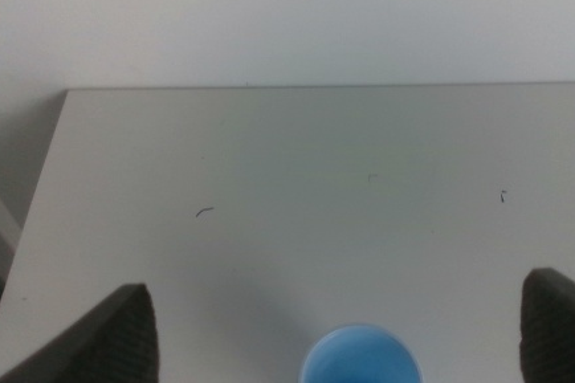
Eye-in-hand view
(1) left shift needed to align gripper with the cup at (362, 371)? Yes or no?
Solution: No.
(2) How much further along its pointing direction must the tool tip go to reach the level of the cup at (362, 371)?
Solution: Roughly 220 mm.
